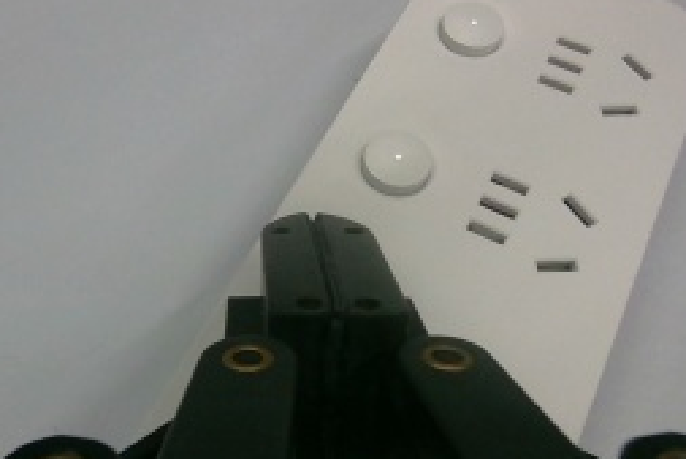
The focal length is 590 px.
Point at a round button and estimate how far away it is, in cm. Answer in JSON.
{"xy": [467, 25], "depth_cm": 13.2}
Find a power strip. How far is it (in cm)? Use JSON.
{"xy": [497, 153], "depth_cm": 12.1}
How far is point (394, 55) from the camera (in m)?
0.132
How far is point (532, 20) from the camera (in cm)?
13.5
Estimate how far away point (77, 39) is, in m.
0.180
